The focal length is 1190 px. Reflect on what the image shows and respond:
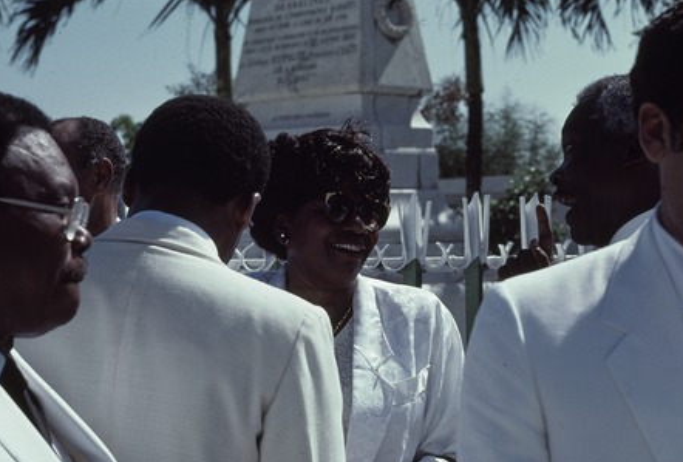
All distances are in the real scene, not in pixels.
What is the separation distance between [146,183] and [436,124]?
2428cm

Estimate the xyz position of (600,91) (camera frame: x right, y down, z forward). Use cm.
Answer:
(75, -40, 341)

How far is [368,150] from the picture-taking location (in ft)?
11.7

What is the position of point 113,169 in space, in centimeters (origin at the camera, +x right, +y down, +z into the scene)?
(-77, -21, 404)

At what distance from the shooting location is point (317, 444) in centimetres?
243

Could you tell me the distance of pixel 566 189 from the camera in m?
3.40

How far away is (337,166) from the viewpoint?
11.4 feet

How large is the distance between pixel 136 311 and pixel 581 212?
143 centimetres

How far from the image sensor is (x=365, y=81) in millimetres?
11993

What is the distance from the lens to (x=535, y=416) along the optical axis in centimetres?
198

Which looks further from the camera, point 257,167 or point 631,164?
point 631,164

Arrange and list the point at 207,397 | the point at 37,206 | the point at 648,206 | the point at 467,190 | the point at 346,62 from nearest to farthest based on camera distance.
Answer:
the point at 37,206, the point at 207,397, the point at 648,206, the point at 346,62, the point at 467,190

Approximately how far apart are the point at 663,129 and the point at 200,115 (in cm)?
106

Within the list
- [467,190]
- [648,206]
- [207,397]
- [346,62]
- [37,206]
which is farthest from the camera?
[467,190]

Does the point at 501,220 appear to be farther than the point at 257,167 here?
Yes

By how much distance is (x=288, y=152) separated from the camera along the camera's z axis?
3.50 metres

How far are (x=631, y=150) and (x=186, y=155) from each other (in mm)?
1301

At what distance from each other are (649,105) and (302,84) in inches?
407

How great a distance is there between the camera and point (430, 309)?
3.40m

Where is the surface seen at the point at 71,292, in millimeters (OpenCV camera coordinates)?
(-476, 109, 2099)

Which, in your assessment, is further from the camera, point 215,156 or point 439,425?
point 439,425

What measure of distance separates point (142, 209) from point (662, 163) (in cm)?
117

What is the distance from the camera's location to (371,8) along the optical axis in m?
12.1
